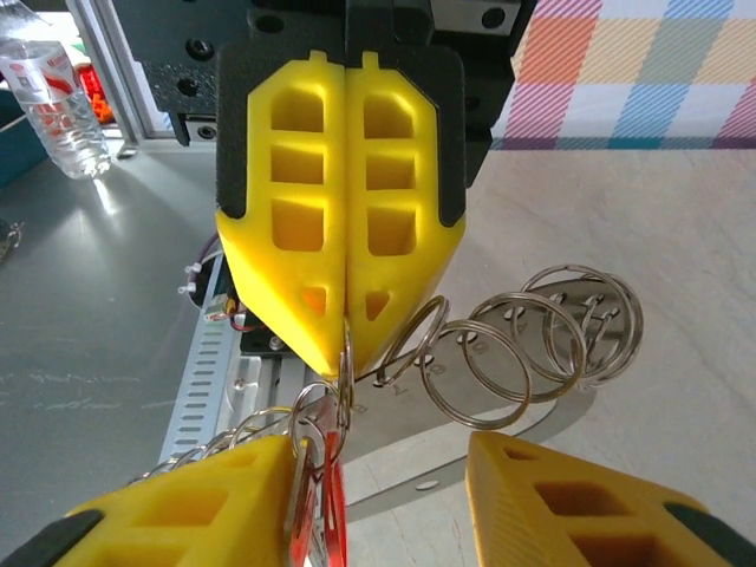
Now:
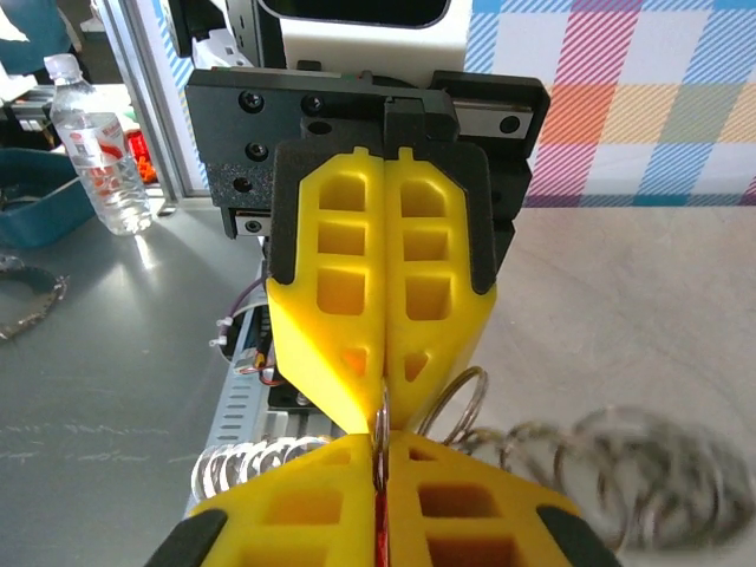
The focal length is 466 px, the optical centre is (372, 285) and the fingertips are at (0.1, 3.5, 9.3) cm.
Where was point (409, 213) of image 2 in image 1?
[373, 133]
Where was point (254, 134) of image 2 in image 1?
[194, 27]
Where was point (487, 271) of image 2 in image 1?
[456, 200]
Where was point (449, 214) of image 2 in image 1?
[417, 134]
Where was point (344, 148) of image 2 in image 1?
[299, 52]
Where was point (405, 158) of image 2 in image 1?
[370, 66]
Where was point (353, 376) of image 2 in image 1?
[313, 317]
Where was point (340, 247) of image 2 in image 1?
[296, 175]
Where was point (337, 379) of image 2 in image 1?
[295, 320]
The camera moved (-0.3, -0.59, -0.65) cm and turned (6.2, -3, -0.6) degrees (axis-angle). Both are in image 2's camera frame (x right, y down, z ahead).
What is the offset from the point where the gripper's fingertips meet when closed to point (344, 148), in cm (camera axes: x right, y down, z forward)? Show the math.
In image 1: (299, 52)
Lens distortion: small
Corrected for the turn = (299, 52) rotated by (-6.2, 3, 0.6) degrees = (329, 113)
Disparity in y = 113 - 148 = -35 px
Pixels from centre = 113 - 285 = -172 px
Depth = (focal length × move down - pixels from centre × move ahead) / disparity = (466 × (-0.59) - (-172) × (-0.65)) / (-35) = (-274.94 - 111.8) / (-35) = -386.74 / (-35) = 11.0 cm
Right of the camera = (x - centre x) × depth / focal length = (344 - 372) × 11.0 / 466 = -0.7 cm
Down from the camera = (y - centre y) × depth / focal length = (148 - 285) × 11.0 / 466 = -3.2 cm
Offset = (right, down, depth) - fingertips = (-0.7, -3.2, 11.0) - (0.1, 3.5, 9.3) = (-0.8, -6.7, 1.7) cm
Between the fingers? no
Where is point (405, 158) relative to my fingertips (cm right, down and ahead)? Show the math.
In image 1: (370, 66)
Lens distortion: small
Corrected for the turn = (370, 66) rotated by (-6.2, 3, 0.6) degrees = (396, 125)
Disparity in y = 125 - 158 = -33 px
Pixels from centre = 125 - 285 = -160 px
Depth = (focal length × move down - pixels from centre × move ahead) / disparity = (466 × (-0.59) - (-160) × (-0.65)) / (-33) = (-274.94 - 104) / (-33) = -378.94 / (-33) = 11.5 cm
Right of the camera = (x - centre x) × depth / focal length = (405 - 372) × 11.5 / 466 = 0.8 cm
Down from the camera = (y - centre y) × depth / focal length = (158 - 285) × 11.5 / 466 = -3.1 cm
Offset = (right, down, depth) - fingertips = (0.8, -3.1, 11.5) - (0.1, 3.5, 9.3) = (0.7, -6.6, 2.2) cm
Between the fingers? no
